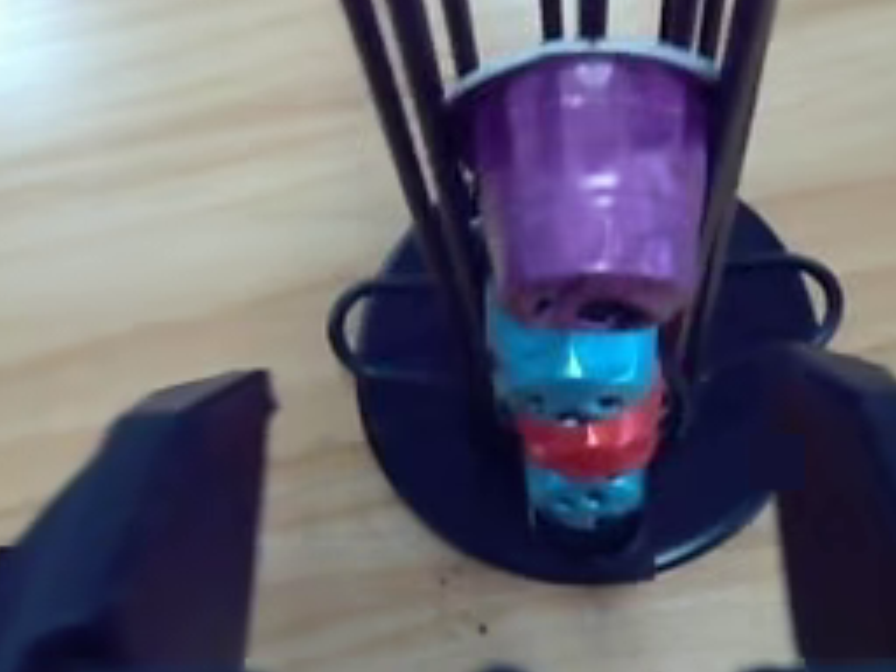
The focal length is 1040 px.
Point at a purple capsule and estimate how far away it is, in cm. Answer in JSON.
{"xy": [589, 141], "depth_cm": 11.3}
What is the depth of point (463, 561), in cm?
24.2
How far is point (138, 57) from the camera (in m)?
0.294
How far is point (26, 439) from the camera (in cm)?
26.0
